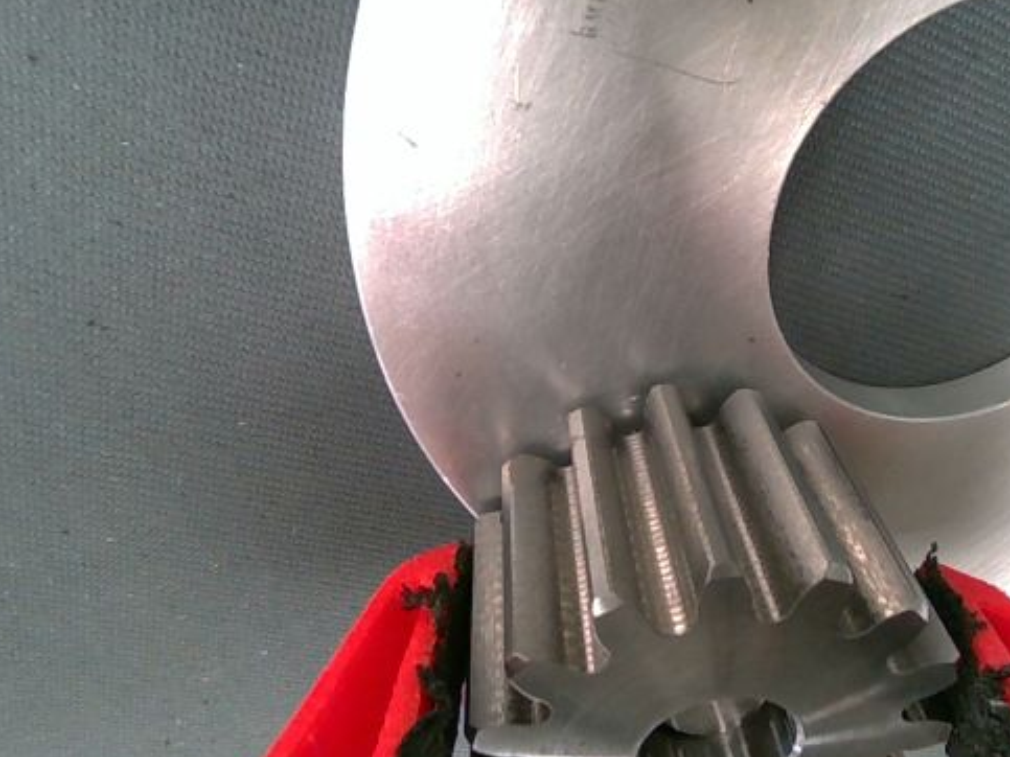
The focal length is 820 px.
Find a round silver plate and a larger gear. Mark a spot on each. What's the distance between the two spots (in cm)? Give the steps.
Round silver plate: at (561, 189), depth ≈ 8.1 cm
Larger gear: at (697, 651), depth ≈ 7.2 cm
Offset in the image plane ≈ 4.5 cm
Depth offset = 8.1 − 7.2 = 0.9 cm
Distance = √(offset in the image plane² + depth offset²) = √(4.5² + 0.9²) = 4.6 cm
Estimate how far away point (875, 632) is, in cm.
7.3
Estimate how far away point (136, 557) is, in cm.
10.9
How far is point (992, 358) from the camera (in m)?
0.109
